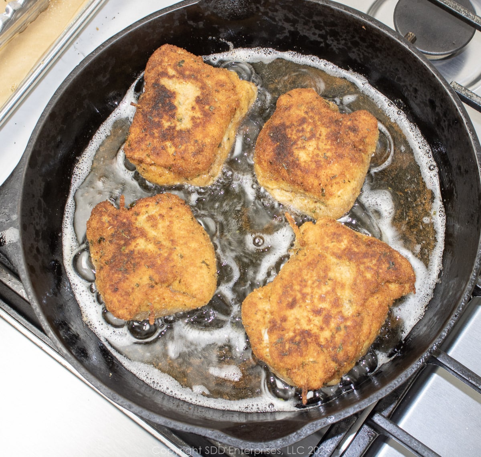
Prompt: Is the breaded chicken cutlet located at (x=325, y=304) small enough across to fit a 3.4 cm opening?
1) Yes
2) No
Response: 2) No

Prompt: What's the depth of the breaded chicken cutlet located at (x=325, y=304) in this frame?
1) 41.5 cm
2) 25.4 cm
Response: 1) 41.5 cm

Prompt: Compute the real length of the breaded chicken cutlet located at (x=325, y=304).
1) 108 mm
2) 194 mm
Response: 1) 108 mm

